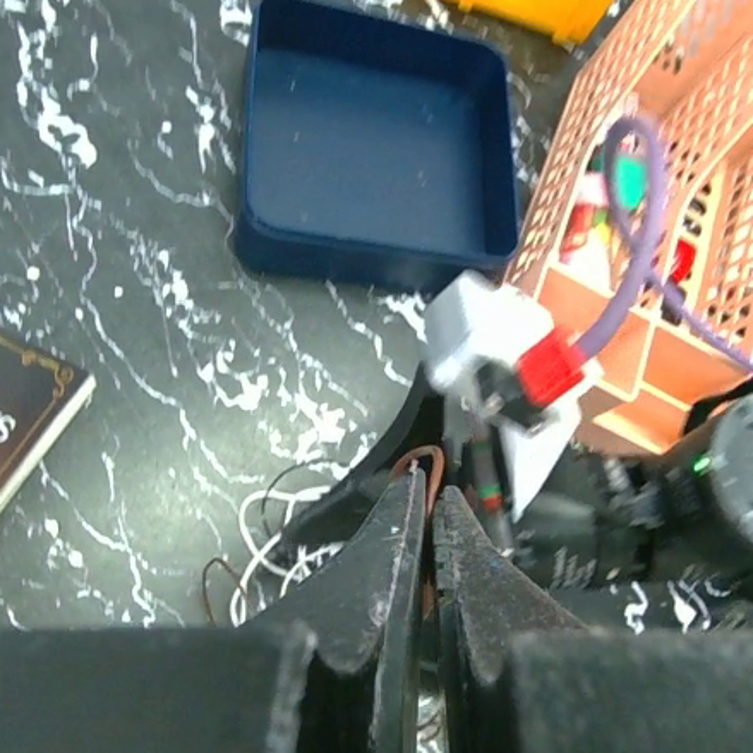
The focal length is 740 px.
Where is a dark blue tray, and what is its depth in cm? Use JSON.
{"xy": [378, 206], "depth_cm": 53.8}
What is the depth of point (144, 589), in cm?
41.7
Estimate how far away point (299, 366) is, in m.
0.486
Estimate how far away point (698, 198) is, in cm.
64.9
